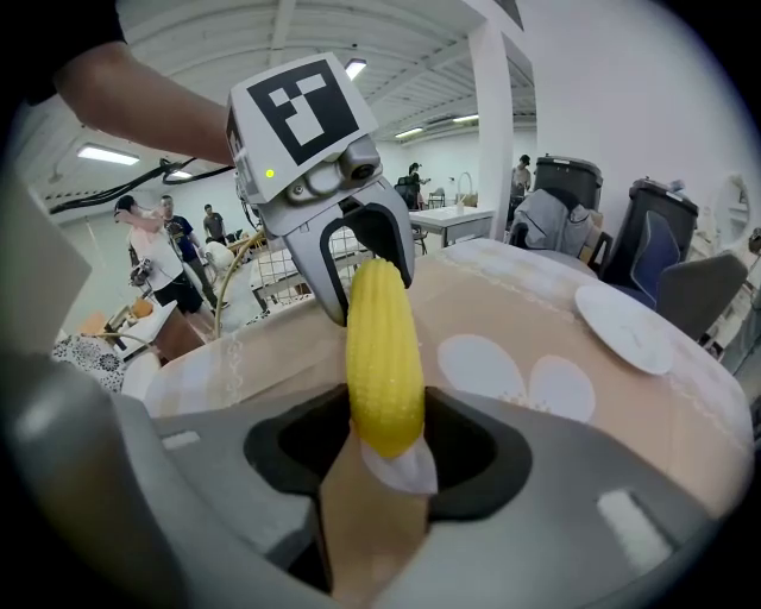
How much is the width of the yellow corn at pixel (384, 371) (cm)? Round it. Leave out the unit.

4

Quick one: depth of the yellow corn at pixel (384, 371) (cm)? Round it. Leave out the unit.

9

